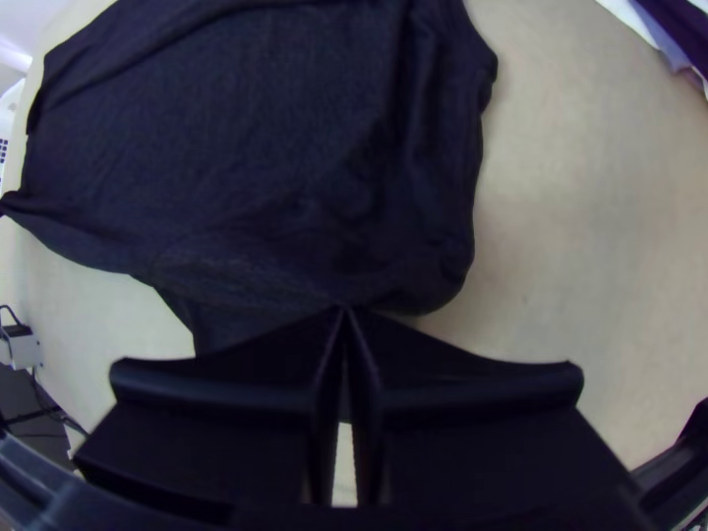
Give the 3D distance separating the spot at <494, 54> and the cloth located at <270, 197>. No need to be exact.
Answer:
about 18 cm
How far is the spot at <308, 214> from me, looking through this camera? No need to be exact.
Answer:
about 21 cm
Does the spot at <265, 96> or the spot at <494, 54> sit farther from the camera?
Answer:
the spot at <265, 96>
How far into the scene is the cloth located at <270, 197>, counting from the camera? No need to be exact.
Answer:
about 21 cm
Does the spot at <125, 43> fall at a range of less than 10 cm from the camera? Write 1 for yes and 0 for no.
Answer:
0
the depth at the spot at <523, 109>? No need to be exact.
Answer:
about 18 cm
